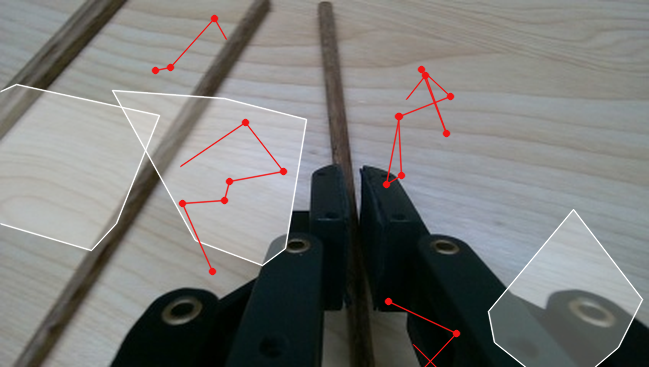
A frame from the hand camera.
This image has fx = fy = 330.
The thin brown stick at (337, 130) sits 5.2 in from the camera.
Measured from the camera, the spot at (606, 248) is 4.2 in away.
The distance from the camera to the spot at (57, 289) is 4.4 in.
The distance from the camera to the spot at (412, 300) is 3.0 in.
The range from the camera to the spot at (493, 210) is 4.5 in.
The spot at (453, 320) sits 2.2 in from the camera.
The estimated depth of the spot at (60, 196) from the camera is 5.1 in.
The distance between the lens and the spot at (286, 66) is 5.9 in.
